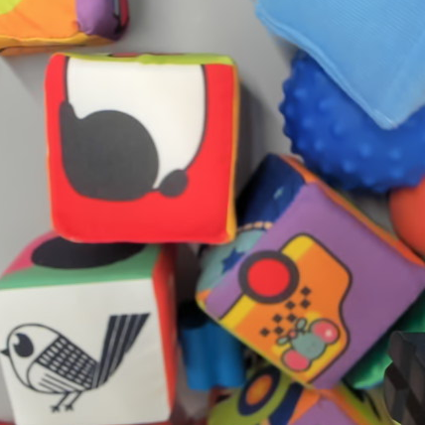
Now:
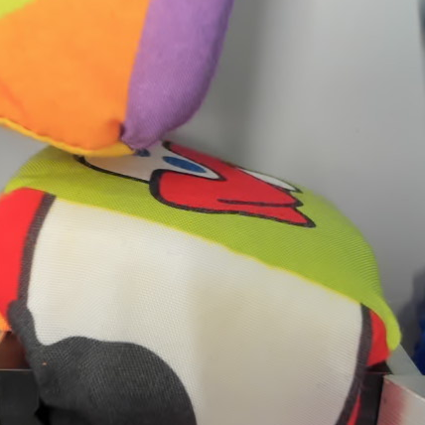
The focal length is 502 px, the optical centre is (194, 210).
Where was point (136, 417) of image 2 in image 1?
[121, 138]
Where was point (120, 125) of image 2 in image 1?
[77, 22]
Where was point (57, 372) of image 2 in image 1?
[86, 130]
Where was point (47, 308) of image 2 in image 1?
[74, 105]
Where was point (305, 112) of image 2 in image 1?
[190, 15]
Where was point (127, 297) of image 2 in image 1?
[102, 91]
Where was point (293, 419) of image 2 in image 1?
[184, 123]
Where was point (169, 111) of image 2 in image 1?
[95, 14]
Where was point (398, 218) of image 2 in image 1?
[263, 58]
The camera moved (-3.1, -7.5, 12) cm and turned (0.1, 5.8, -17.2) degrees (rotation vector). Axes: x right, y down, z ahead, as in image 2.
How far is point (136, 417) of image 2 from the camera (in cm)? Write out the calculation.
Same point in image 1: (121, 138)
Lens distortion: small
Without the rotation = (121, 138) rotated by (-0.1, -5.8, 17.2) degrees = (94, 111)
Shift in y = 111 - 417 = -306 px
Pixels from centre = 111 - 210 = -99 px
Depth = (focal length * move down - pixels from centre * move ahead) / shift = (502 * (-7.5) - (-99) * 12) / (-306) = (-3765 - (-1188)) / (-306) = -2577 / (-306) = 8.4 cm
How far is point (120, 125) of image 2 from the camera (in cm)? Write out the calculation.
Same point in image 1: (77, 22)
Lens distortion: small
Without the rotation = (77, 22) rotated by (-0.1, -5.8, 17.2) degrees = (86, -16)
Shift in y = -16 - 125 = -141 px
Pixels from centre = -16 - 210 = -226 px
Depth = (focal length * move down - pixels from centre * move ahead) / shift = (502 * (-7.5) - (-226) * 12) / (-141) = (-3765 - (-2712)) / (-141) = -1053 / (-141) = 7.5 cm
